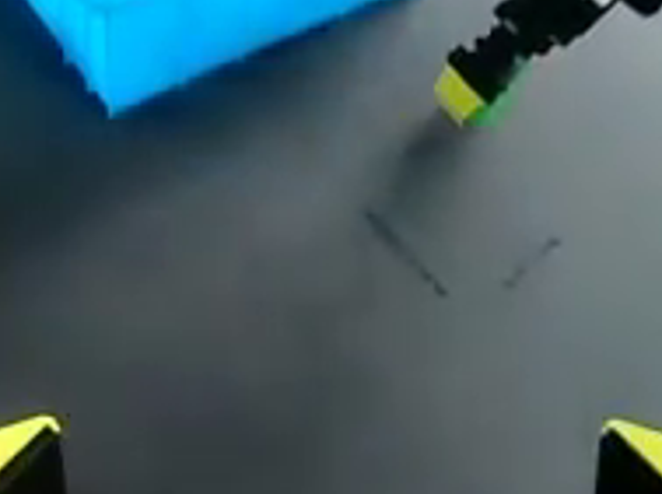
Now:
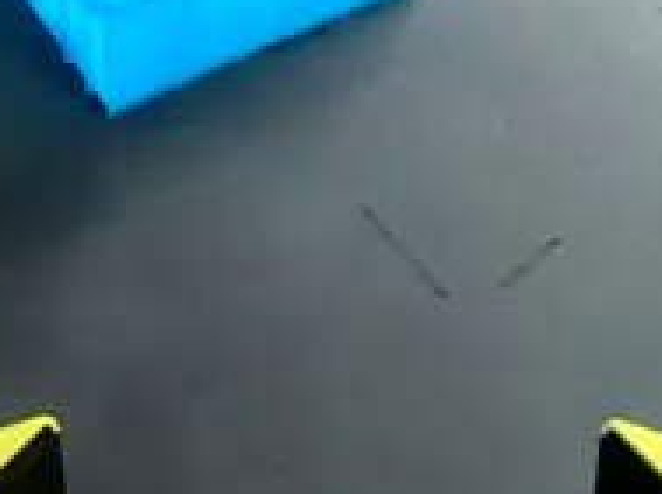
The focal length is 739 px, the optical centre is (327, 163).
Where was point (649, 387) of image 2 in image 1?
[649, 386]
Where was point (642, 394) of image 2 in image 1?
[642, 393]
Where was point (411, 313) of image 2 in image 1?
[411, 313]
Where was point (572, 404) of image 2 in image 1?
[573, 403]
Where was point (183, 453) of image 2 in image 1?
[185, 452]
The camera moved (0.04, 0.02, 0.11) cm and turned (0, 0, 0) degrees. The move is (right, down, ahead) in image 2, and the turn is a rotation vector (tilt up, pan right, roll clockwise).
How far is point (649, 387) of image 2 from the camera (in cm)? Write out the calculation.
Match in image 1: (649, 386)
Lens distortion: too large to triangulate
Depth: about 28.4 cm
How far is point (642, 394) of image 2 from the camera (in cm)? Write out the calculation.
Match in image 1: (642, 393)
Lens distortion: too large to triangulate
Depth: about 28.1 cm
